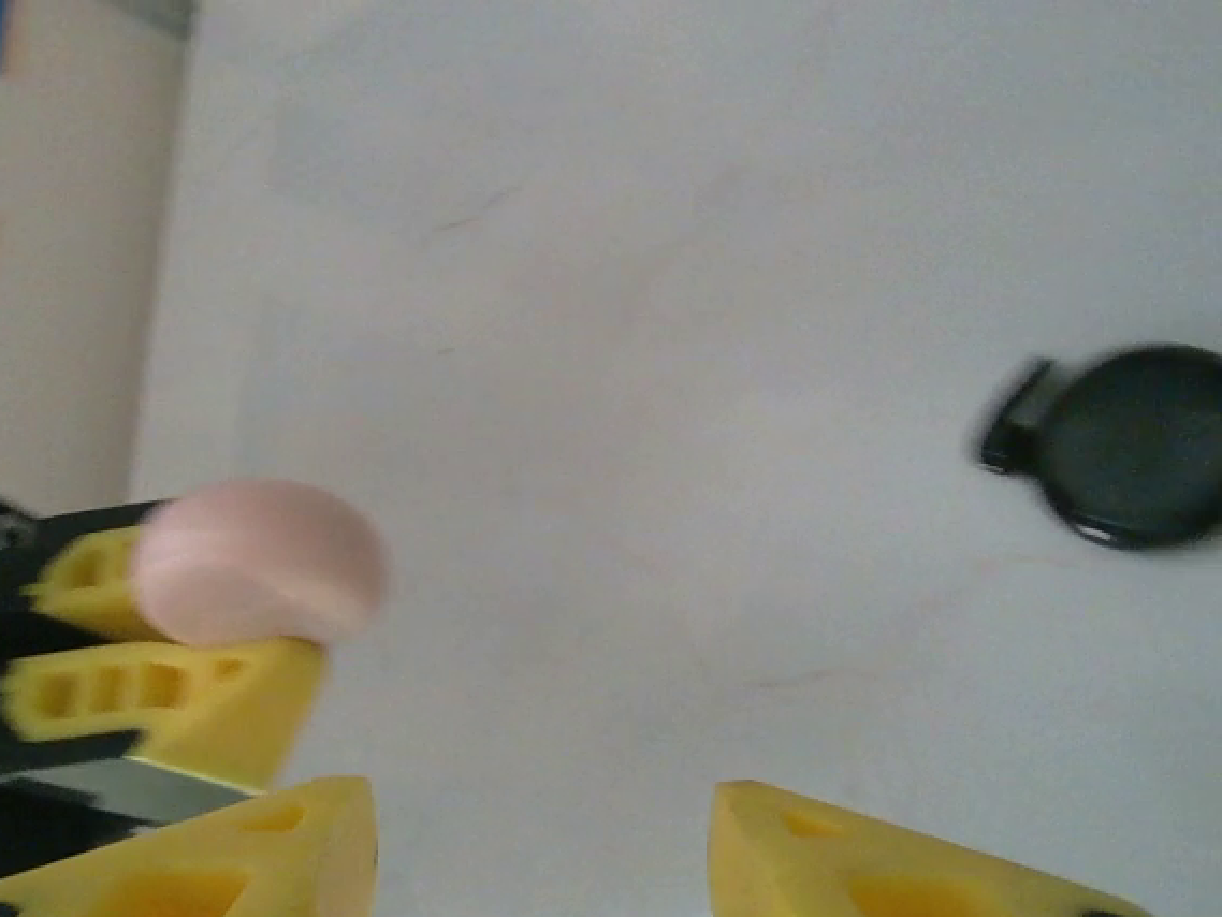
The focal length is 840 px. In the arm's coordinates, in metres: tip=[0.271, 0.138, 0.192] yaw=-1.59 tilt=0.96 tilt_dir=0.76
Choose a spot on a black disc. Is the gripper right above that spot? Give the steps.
Black disc: pixel (1137, 441)
Where the gripper would land: (1024, 726)
Offset right in the picture ≈ 0.034 m
Offset up in the picture ≈ 0.067 m
Picture right, in the arm's axes = (cos(yaw), sin(yaw)) = (cos(-1.59), sin(-1.59)) = (-0.019, -1.000)
Picture up, in the arm's axes = (-sin(yaw), cos(yaw)) = (1.000, -0.019)
Move = offset right * picture right + offset up * picture up = 0.034 * (-0.019, -1.000) + 0.067 * (1.000, -0.019) = (0.066, -0.035) m
Target = tip + move = (0.271, 0.138) + (0.066, -0.035) = (0.337, 0.103) m
Length of the move = sqrt(0.066^2 + (-0.035)^2) = 0.075 m
Lined up (within 0.02 m)? 0.075 >= 0.02, so no
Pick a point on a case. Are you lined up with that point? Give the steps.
Case: pixel (256, 559)
Where the gripper would land: (1024, 726)
Offset right in the picture ≈ -0.075 m
Offset up in the picture ≈ 0.035 m
Picture right, in the arm's axes = (cos(yaw), sin(yaw)) = (cos(-1.59), sin(-1.59)) = (-0.019, -1.000)
Picture up, in the arm's axes = (-sin(yaw), cos(yaw)) = (1.000, -0.019)
Move = offset right * picture right + offset up * picture up = -0.075 * (-0.019, -1.000) + 0.035 * (1.000, -0.019) = (0.036, 0.074) m
Target = tip + move = (0.271, 0.138) + (0.036, 0.074) = (0.307, 0.212) m
Length of the move = sqrt(0.036^2 + 0.074^2) = 0.082 m
Lined up (within 0.02 m)? 0.082 >= 0.02, so no
